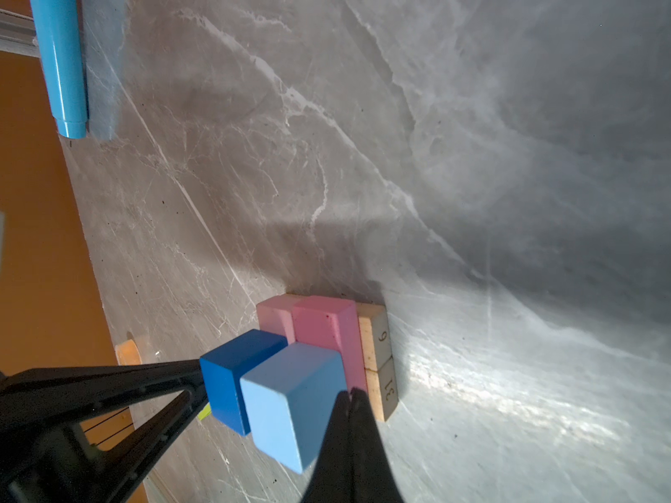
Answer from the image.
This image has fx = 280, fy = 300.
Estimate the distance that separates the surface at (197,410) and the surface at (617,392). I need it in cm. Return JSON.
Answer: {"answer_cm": 17.5}
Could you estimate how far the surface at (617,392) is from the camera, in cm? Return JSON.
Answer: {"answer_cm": 8.6}
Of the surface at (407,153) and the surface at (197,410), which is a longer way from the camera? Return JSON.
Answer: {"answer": "surface at (197,410)"}
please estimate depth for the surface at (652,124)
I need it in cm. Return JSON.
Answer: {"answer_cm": 6.9}
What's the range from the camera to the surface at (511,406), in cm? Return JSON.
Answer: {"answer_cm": 10.9}
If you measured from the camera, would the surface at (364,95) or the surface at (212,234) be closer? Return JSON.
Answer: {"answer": "surface at (364,95)"}
